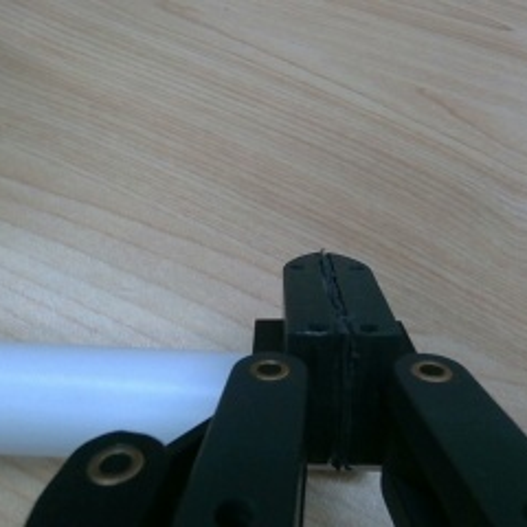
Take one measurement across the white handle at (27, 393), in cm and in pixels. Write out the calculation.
Physical size ~ 2.4 cm
Endpoints: (25, 452), (29, 345)
Size in pixels = sqrt((29 - 25)**2 + (452 - 345)**2) = 107 px
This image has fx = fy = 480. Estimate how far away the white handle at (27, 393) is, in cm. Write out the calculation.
Distance = focal length * physical size / size in pixels = 480 * 2.4 / 107 = 10.8 cm
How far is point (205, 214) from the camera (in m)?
0.151
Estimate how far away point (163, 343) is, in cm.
12.9
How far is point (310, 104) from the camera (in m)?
0.177
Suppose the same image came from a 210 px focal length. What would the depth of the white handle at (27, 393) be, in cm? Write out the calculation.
Distance = focal length * physical size / size in pixels = 210 * 2.4 / 107 = 4.7 cm
